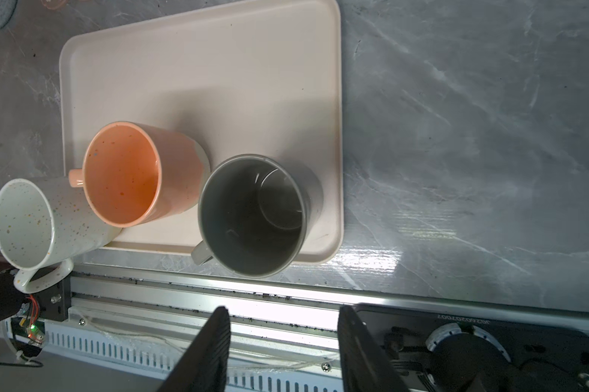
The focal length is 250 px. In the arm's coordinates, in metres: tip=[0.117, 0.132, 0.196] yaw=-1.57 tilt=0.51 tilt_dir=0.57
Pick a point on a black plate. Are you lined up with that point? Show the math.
Black plate: at (563, 342)
Going straight down, the gripper lands at: (330, 218)
Offset right in the image: about 0.198 m
Offset up in the image: about -0.090 m
Image right, in the arm's axes = (cos(yaw), sin(yaw)) = (cos(-1.57), sin(-1.57)) = (0.001, -1.000)
Image up, in the arm's axes = (-sin(yaw), cos(yaw)) = (1.000, 0.001)
Move = offset right * image right + offset up * image up = 0.198 * (0.001, -1.000) + (-0.090) * (1.000, 0.001) = (-0.090, -0.198) m
New position = tip + move = (0.117, 0.132) + (-0.090, -0.198) = (0.027, -0.066) m
Length of the move = sqrt((-0.090)^2 + (-0.198)^2) = 0.217 m
Lined up (within 0.02 m)? 0.217 >= 0.02, so no
